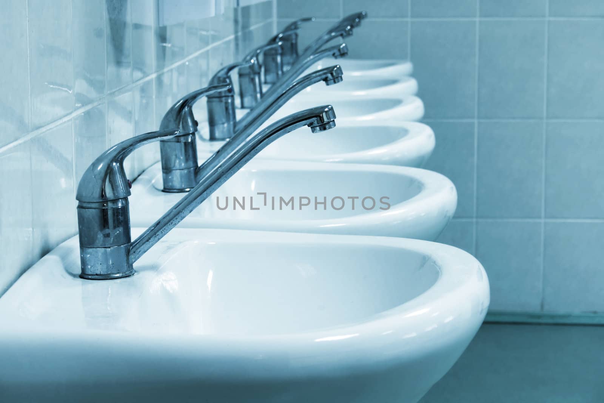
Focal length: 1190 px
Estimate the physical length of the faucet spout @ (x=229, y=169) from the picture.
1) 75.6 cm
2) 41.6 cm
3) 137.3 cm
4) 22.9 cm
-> 4) 22.9 cm
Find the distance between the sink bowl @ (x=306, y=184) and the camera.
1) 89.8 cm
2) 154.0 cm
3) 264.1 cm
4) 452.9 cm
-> 2) 154.0 cm
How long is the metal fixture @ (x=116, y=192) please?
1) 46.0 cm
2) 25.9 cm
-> 2) 25.9 cm
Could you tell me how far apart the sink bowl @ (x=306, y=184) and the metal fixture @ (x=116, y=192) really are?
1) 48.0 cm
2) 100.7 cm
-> 1) 48.0 cm
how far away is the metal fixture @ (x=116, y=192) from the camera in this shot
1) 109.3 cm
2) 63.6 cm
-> 1) 109.3 cm
